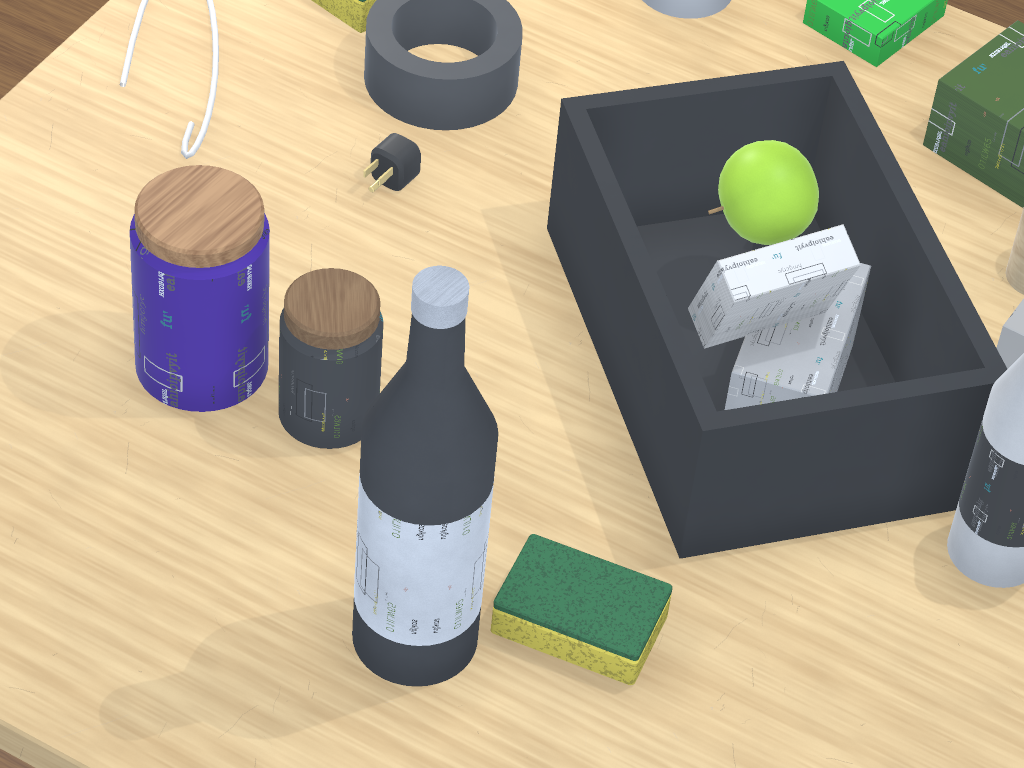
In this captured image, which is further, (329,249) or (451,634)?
(329,249)

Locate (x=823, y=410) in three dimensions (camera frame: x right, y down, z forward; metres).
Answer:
(0.186, 0.016, 1.669)

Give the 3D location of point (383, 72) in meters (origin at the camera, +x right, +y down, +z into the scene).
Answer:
(-0.091, -0.221, 1.976)

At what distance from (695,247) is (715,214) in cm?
3.7

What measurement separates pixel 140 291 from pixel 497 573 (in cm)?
28.2

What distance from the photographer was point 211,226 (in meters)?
1.701

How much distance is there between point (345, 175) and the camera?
6.405 feet

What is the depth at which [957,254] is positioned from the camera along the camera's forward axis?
1942 mm

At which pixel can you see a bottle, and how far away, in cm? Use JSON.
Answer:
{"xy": [425, 499], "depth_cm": 153.2}

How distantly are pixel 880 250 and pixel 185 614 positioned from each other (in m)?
0.520

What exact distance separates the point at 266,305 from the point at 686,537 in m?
0.302

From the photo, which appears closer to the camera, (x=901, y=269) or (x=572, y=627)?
(x=572, y=627)

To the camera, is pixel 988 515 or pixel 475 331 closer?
pixel 988 515

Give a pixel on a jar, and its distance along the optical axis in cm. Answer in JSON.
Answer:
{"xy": [200, 288], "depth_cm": 170.3}

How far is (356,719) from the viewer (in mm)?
1639

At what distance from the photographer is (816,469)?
1.709 meters

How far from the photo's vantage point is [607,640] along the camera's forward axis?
5.422 ft

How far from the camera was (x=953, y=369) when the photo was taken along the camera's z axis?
1751 millimetres

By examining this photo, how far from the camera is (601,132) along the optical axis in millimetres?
1857
